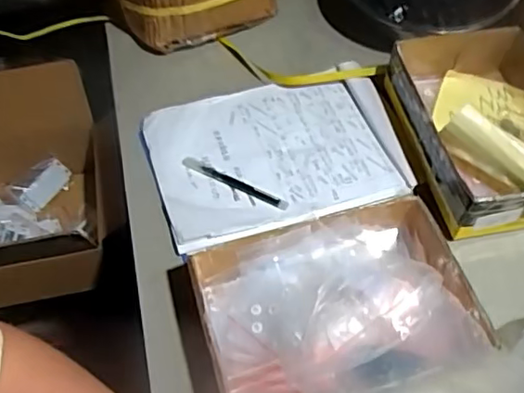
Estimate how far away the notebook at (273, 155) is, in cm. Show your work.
Endpoints: (158, 193), (393, 129)
Actual size ≈ 30.4 cm
Apparent size = √((393 − 158)² + (193 − 129)²) = 244 px
Focal length ≈ 590 px
Distance = focal length × actual size / apparent size = 590 × 30.4 / 244 = 73.5 cm
